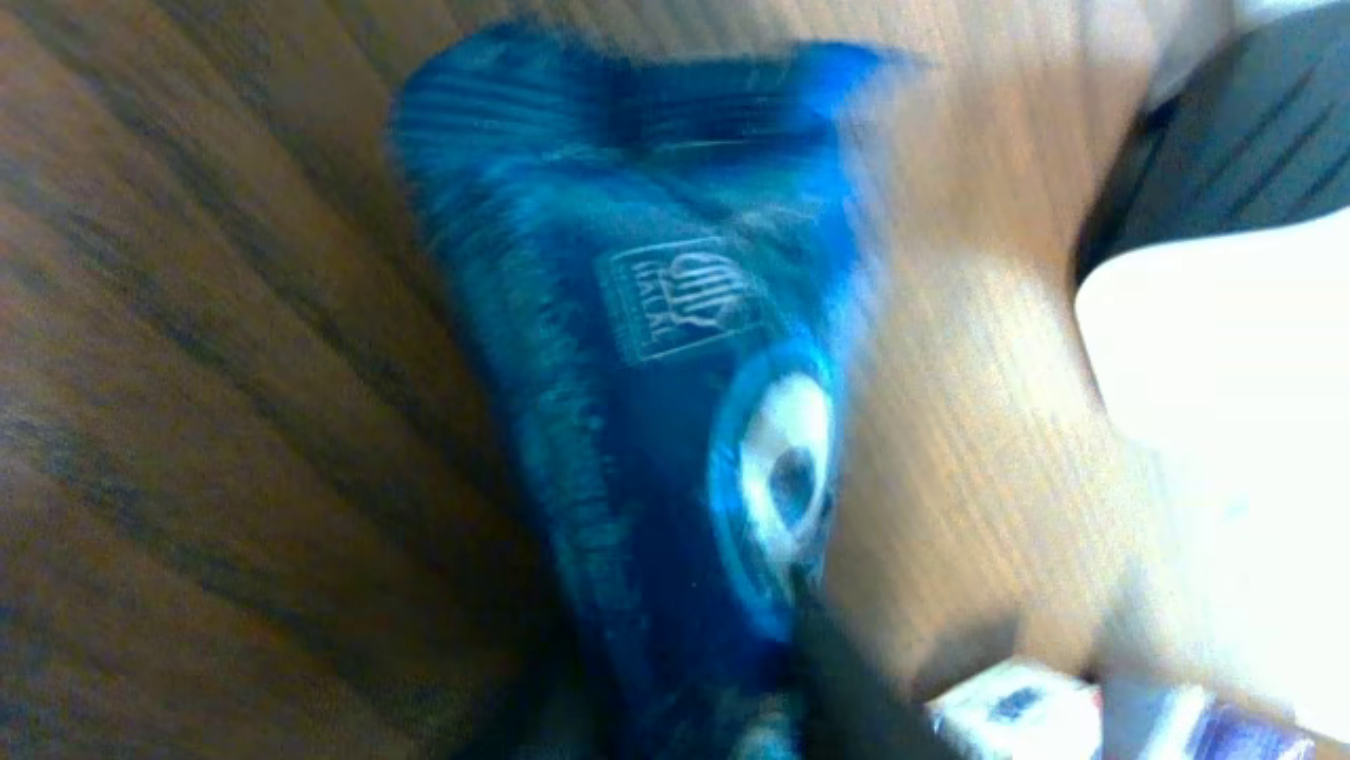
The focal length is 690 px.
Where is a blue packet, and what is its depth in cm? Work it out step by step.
Pixel: (629, 188)
Opposite edges: (601, 681), (639, 62)
Apparent size = sqrt((639 - 601)**2 + (681 - 62)**2) = 620 px
Actual size ~ 7.3 cm
Depth = focal length * actual size / apparent size = 690 * 7.3 / 620 = 8.1 cm
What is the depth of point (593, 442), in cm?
7.1
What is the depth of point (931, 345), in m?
0.15
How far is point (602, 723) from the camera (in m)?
0.07
